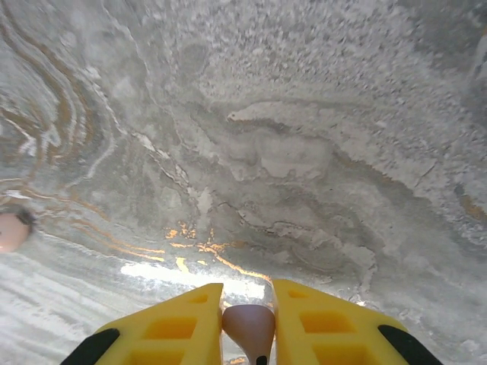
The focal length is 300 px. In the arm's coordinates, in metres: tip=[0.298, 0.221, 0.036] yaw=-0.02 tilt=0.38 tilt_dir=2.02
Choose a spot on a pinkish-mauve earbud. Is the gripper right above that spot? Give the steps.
Pinkish-mauve earbud: at (249, 328)
Where the gripper would land: (248, 294)
Offset right in the image ≈ 0.002 m
Offset up in the image ≈ -0.004 m
Image right, in the arm's axes = (cos(yaw), sin(yaw)) = (cos(-0.02), sin(-0.02)) = (1.000, -0.020)
Image up, in the arm's axes = (-sin(yaw), cos(yaw)) = (0.020, 1.000)
Move = offset right × image right + offset up × image up = 0.002 × (1.000, -0.020) + (-0.004) × (0.020, 1.000) = (0.002, -0.004) m
New position = tip + move = (0.298, 0.221) + (0.002, -0.004) = (0.300, 0.217) m
Length of the move = √(0.002² + (-0.004)²) = 0.004 m
Lined up (within 0.02 m)? 0.004 < 0.02, so yes
